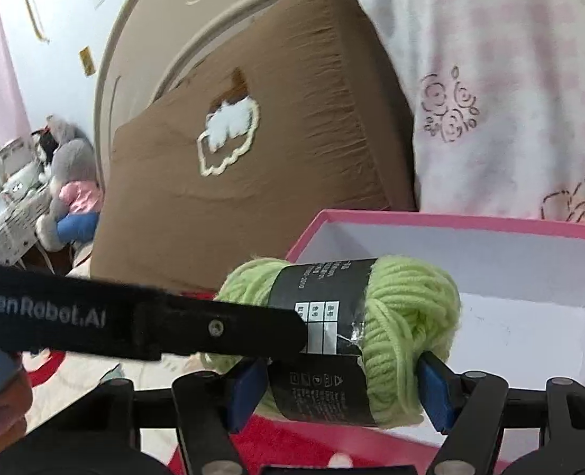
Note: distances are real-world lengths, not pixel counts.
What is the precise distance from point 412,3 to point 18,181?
1.55 metres

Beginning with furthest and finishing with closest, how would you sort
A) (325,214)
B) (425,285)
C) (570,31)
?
(325,214)
(570,31)
(425,285)

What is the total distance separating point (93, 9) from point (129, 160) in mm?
521

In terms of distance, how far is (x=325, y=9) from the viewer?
1.271 feet

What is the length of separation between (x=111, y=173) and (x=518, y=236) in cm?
75.4

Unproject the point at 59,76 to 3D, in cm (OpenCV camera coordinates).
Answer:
(-82.9, -57.2, 112.6)

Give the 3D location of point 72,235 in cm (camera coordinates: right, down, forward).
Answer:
(-70.3, -1.9, 111.8)

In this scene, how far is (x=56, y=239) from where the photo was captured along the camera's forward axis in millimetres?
1098

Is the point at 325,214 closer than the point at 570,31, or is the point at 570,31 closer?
the point at 570,31

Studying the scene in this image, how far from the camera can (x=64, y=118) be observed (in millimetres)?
1254

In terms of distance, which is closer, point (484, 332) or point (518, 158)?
point (518, 158)

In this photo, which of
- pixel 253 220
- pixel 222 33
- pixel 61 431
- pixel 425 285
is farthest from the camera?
pixel 222 33

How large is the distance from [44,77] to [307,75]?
134.5cm

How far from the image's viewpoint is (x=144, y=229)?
617 mm

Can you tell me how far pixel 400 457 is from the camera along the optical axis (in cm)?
23.7

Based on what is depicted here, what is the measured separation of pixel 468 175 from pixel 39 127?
5.926 feet

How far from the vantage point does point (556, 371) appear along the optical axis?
0.28 meters

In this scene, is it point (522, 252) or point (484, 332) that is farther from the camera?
point (484, 332)

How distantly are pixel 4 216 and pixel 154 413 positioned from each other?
4.634ft

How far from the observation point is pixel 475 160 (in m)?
0.33

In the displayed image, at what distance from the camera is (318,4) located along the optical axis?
388mm

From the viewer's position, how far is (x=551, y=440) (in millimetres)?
52

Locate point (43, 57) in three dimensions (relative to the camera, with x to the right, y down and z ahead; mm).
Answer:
(-929, -670, 1126)
